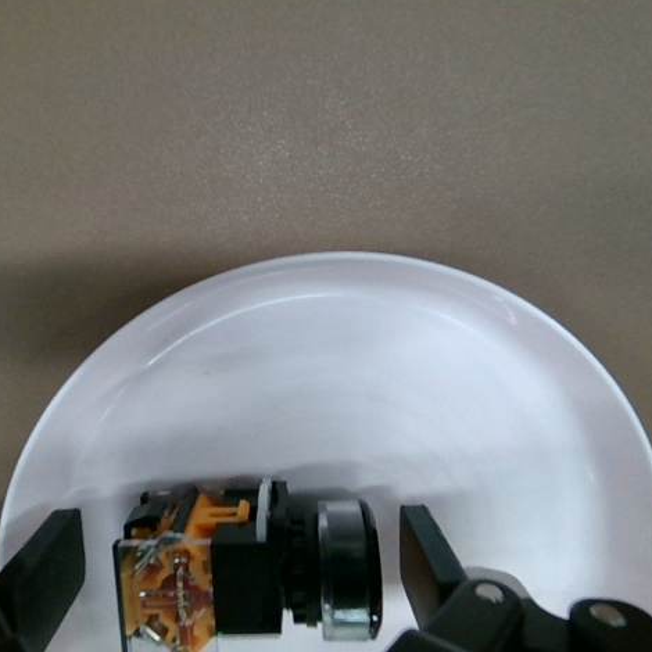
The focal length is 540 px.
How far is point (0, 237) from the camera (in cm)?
14.7
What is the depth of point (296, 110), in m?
0.15
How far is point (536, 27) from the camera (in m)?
0.15
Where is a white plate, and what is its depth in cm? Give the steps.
Pixel: (391, 380)
Edges: (22, 453), (650, 450)
Size in pixels = √((650 − 22)² + (453 − 450)²) = 628 px
Physical size ≈ 17.0 cm
Distance from the camera = focal length × physical size ÷ size in pixels = 540 × 17.0 ÷ 628 = 14.6 cm
